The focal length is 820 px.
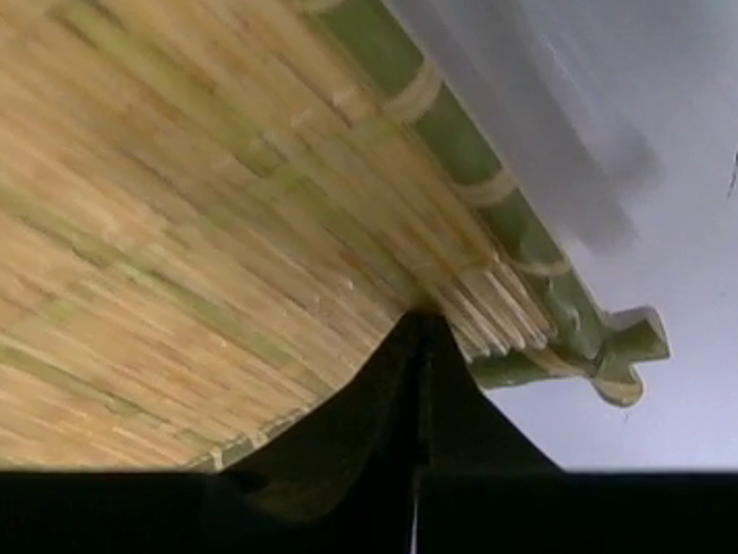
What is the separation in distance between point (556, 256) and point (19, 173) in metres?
0.093

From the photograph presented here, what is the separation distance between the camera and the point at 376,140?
5.19 inches

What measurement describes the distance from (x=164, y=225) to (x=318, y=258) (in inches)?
1.07

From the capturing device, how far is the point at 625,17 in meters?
0.121

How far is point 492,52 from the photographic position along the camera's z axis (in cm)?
12.5

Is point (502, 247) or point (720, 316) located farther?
point (720, 316)

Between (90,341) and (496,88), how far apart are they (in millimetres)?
94

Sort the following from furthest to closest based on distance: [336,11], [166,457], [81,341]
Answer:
[166,457]
[81,341]
[336,11]

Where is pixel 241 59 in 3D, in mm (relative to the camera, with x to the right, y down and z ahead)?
(-19, -33, 123)

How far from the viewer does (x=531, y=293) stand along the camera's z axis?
15.1cm

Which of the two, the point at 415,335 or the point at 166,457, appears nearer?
the point at 415,335

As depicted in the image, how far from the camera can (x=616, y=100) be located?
131 mm

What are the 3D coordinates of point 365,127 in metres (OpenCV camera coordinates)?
(0.000, -0.024, 0.130)

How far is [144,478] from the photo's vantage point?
3.6cm

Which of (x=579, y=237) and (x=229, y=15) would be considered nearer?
(x=229, y=15)

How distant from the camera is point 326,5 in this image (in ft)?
0.378

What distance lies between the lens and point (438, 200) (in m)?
0.139

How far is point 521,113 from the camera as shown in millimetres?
133

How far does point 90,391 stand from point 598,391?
0.357ft

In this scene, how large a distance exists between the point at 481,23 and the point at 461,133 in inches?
0.70

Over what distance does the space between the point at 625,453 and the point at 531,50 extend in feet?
0.386

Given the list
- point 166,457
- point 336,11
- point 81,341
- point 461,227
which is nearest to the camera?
point 336,11

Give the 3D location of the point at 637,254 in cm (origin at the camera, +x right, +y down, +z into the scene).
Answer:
(5.3, -0.4, 15.5)
